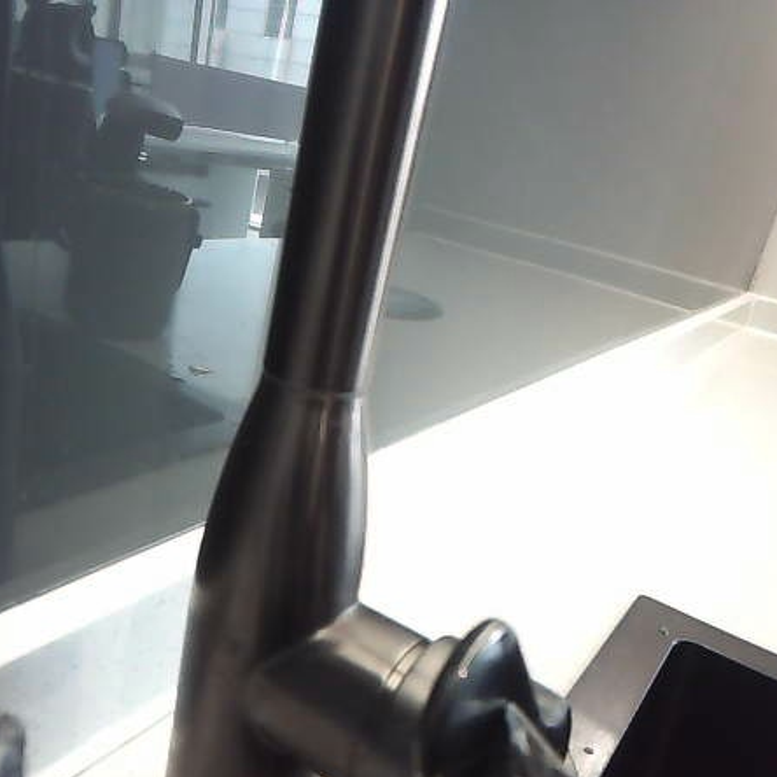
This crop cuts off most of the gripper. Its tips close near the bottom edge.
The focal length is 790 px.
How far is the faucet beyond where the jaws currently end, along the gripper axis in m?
approximately 0.061 m
